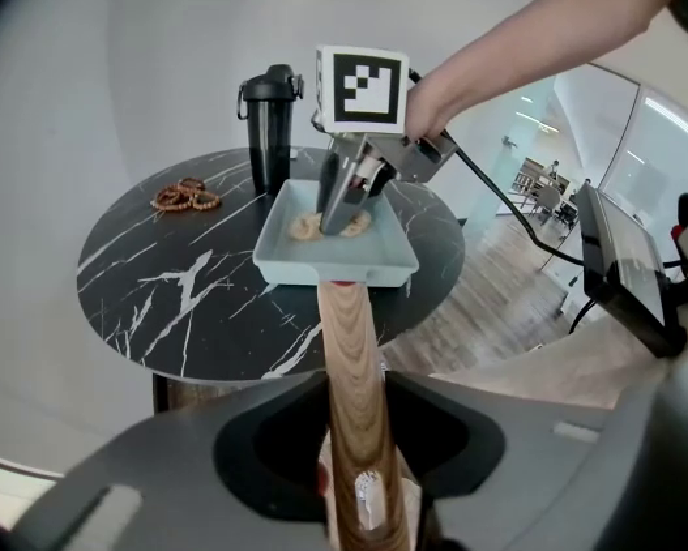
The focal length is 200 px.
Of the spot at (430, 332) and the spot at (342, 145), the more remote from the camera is the spot at (430, 332).
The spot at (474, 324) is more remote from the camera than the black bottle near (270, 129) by 83.8 centimetres.
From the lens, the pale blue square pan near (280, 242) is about 24.1 centimetres away.
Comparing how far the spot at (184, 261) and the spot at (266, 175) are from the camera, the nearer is the spot at (184, 261).
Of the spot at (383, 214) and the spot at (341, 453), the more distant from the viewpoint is the spot at (383, 214).
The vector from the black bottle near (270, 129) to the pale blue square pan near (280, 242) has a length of 20.0 centimetres.
